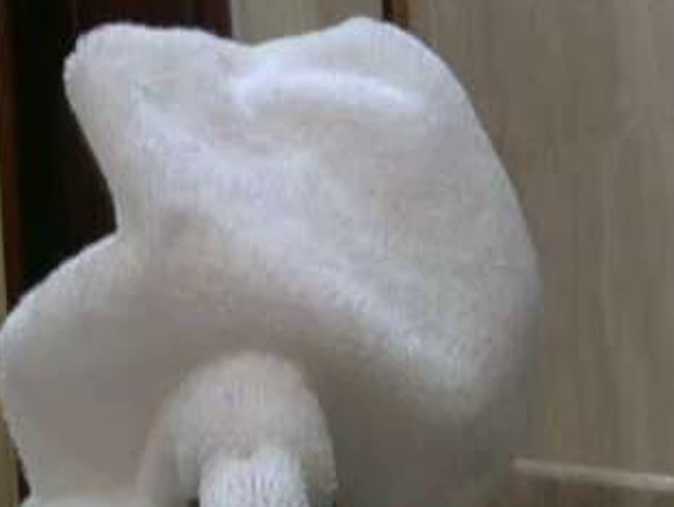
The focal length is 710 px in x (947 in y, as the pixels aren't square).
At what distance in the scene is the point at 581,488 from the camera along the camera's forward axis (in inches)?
33.01

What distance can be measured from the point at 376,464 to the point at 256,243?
6.7 cm

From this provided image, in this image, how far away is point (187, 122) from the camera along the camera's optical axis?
9.07 inches

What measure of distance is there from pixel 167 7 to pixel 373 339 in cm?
123.8

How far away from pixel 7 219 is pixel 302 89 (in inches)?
58.03

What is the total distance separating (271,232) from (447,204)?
0.198ft

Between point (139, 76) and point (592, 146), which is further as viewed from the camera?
point (592, 146)

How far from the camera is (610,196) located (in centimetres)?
83.9

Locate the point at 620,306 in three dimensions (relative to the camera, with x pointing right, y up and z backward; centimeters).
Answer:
(30.4, -4.4, -82.9)

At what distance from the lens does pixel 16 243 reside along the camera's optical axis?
1517mm

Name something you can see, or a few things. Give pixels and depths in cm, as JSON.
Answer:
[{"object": "towel", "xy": [323, 235], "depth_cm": 22.6}]

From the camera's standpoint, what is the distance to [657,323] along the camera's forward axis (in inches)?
31.86

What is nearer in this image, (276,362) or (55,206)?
(276,362)

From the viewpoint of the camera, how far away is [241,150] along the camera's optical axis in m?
0.233

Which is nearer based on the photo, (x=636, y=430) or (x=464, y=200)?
(x=464, y=200)

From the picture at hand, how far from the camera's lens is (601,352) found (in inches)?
33.08

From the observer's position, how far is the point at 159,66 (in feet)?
0.784

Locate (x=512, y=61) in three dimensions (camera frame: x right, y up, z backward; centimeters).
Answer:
(20.6, 17.3, -90.5)
